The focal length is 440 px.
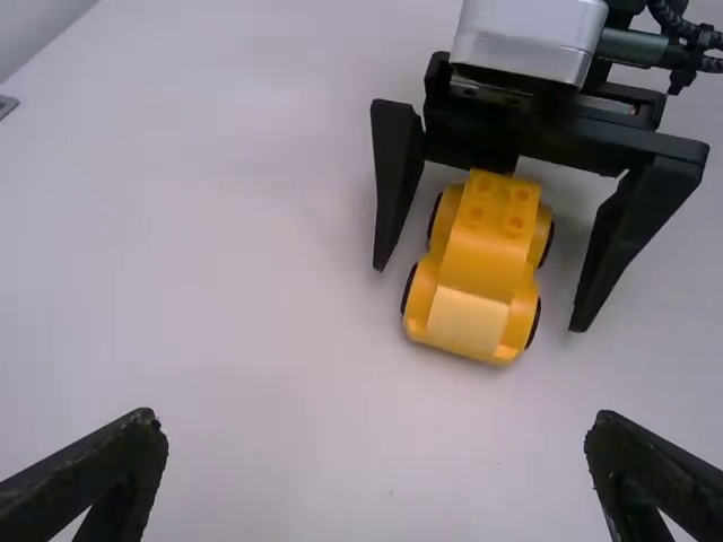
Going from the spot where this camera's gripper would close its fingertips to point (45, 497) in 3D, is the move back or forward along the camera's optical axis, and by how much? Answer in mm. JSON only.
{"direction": "back", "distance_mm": 32}

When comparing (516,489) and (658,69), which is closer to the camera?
(516,489)

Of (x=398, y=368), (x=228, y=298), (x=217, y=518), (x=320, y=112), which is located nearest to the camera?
(x=217, y=518)

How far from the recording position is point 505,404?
20.3 cm

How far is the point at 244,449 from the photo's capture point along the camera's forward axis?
19.5cm

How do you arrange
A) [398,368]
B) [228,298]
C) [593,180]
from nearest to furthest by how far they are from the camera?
[398,368]
[228,298]
[593,180]

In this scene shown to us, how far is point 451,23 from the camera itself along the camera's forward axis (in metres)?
0.366

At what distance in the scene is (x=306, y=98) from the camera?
12.57 inches

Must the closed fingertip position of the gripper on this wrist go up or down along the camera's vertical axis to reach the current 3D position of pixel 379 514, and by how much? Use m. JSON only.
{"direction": "down", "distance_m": 0.064}

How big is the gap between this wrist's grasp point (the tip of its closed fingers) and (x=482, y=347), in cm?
11.0

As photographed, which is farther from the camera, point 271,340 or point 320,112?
point 320,112

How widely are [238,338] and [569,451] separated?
0.164 m

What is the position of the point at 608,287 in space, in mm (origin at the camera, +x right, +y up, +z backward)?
(103, -5, -191)

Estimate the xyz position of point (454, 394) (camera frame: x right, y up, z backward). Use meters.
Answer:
(0.039, -0.056, -0.206)

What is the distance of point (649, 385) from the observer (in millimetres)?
205

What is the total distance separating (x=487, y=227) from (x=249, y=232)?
0.141 m

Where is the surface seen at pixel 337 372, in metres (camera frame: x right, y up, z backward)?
(-0.016, -0.047, -0.213)

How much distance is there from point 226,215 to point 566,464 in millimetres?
222

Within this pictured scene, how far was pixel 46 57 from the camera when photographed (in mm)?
360

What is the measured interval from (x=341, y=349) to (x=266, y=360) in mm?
38

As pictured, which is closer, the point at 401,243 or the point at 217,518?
the point at 217,518

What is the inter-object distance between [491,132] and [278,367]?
0.514 ft

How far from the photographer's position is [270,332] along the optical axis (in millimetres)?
225

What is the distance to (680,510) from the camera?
0.067 meters

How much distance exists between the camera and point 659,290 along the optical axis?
0.231 m

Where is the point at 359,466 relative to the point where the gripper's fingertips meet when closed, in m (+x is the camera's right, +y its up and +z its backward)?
(-0.005, -0.049, -0.096)

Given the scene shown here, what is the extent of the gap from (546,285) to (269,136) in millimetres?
202
